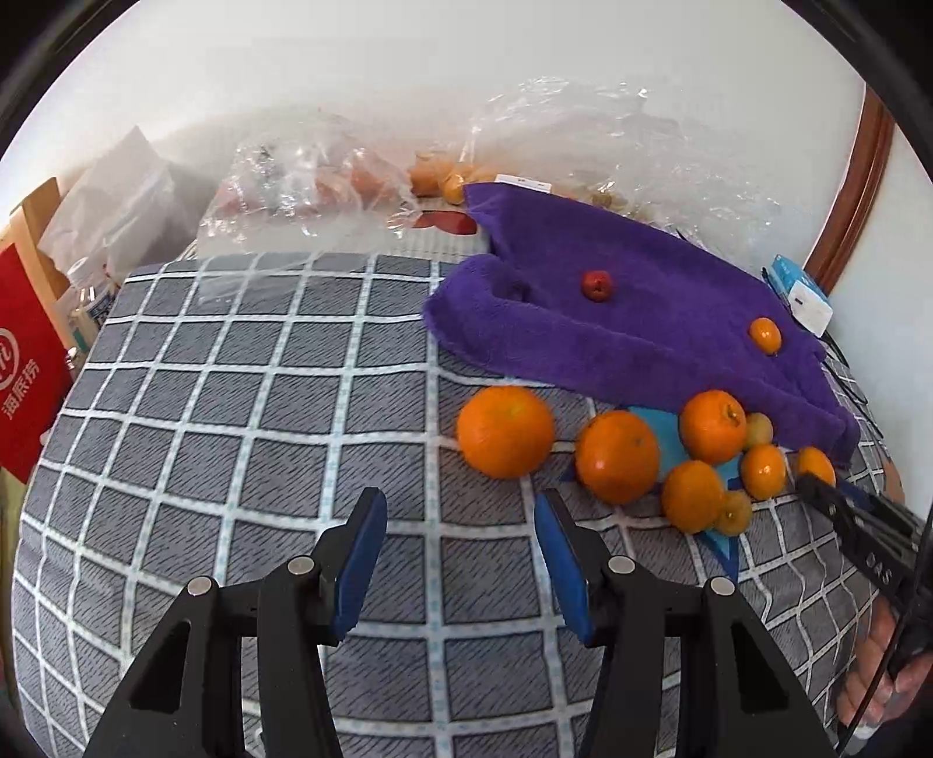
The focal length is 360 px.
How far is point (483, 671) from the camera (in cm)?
9.8
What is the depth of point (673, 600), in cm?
6.4
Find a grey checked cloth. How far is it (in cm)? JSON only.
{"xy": [218, 432], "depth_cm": 13.9}
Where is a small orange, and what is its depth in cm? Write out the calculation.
Position in the image: (503, 424)
Endpoints: (456, 432), (554, 432)
Size in the image = 554 - 456 = 98 px
Actual size: about 4.0 cm
Distance = focal length * actual size / size in the image = 360 * 4.0 / 98 = 14.7 cm
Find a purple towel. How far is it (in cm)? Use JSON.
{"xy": [669, 338], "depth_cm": 22.2}
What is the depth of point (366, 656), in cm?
9.7
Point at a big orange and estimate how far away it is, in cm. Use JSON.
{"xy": [711, 417], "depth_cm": 15.1}
